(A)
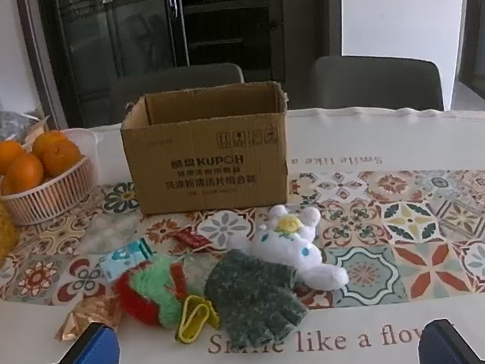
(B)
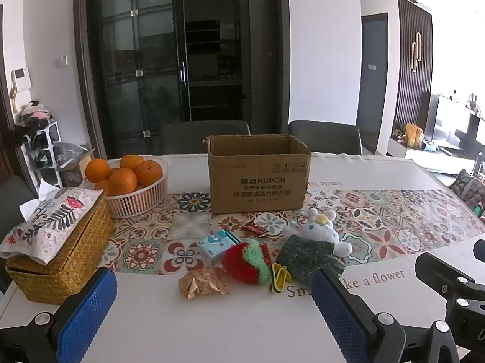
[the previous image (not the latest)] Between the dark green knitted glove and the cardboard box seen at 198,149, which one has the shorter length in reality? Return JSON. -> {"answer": "dark green knitted glove"}
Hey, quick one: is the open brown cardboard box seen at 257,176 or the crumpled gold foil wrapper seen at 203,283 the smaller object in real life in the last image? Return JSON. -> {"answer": "crumpled gold foil wrapper"}
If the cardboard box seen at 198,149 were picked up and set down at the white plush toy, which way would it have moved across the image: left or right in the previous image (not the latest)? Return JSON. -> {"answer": "right"}
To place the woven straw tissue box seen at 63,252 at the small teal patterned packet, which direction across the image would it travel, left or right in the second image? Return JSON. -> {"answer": "right"}
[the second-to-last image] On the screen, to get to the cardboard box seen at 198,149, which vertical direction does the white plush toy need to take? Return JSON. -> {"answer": "up"}
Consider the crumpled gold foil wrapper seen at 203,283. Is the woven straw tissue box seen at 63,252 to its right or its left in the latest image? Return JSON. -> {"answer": "left"}
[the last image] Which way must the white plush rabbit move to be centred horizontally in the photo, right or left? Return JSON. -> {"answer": "left"}
